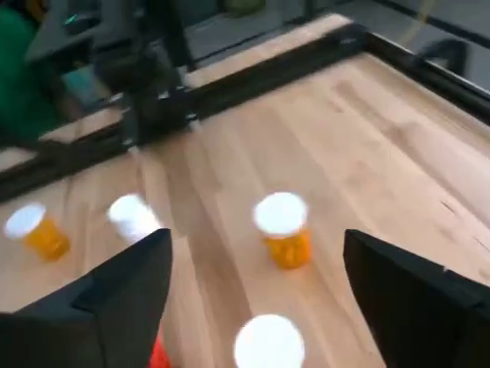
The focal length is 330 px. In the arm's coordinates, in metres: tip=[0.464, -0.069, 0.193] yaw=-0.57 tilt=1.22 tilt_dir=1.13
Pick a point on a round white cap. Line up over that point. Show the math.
Round white cap: at (270, 346)
Going straight down, the gripper lands: below the picture
Gap right in the picture ≈ -0.030 m
Gap up in the picture ≈ 0.020 m
Picture right, in the arm's axes = (cos(yaw), sin(yaw)) = (cos(-0.57), sin(-0.57)) = (0.842, -0.540)
Picture up, in the arm's axes = (-sin(yaw), cos(yaw)) = (0.540, 0.842)
Move = gap right × picture right + gap up × picture up = -0.030 × (0.842, -0.540) + 0.020 × (0.540, 0.842) = (-0.014, 0.033) m
New position = tip + move = (0.464, -0.069) + (-0.014, 0.033) = (0.450, -0.036) m
Distance to move = √((-0.014)² + 0.033²) = 0.036 m
Lined up to begin with (within 0.02 m)? 0.036 ≥ 0.02, so no
